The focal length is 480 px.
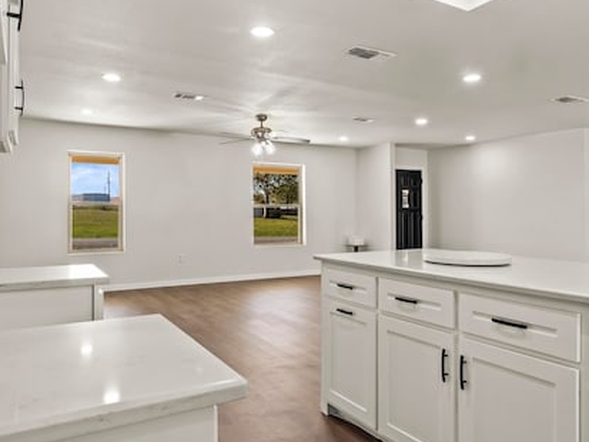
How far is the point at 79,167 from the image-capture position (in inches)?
280

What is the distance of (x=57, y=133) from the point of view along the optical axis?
22.5 feet

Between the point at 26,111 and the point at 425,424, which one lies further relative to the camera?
the point at 26,111

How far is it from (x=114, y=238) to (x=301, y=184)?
11.5 ft

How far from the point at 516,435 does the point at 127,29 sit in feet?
10.7

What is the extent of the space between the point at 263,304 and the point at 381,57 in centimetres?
352

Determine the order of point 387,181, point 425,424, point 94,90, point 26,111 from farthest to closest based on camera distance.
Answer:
point 387,181
point 26,111
point 94,90
point 425,424

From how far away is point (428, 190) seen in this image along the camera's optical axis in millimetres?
10174

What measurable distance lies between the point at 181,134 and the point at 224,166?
0.89 m

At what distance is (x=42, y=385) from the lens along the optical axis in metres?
0.85

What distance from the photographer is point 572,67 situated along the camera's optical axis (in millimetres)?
4246

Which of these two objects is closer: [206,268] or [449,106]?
[449,106]

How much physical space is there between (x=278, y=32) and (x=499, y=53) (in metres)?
1.80

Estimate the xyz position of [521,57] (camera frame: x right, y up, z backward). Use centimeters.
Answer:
(184, 133, -395)

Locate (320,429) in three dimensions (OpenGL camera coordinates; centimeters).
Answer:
(14, -113, -268)

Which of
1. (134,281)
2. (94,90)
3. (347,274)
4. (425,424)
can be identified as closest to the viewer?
(425,424)

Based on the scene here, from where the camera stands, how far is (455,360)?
2.00 metres

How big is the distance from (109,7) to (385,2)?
1705mm

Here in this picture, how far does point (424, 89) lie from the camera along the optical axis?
502 centimetres

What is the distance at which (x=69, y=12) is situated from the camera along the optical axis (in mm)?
3012

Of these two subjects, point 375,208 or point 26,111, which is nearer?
point 26,111

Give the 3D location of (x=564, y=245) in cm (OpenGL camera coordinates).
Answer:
(430, -39, -786)

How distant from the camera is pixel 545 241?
8.11 m
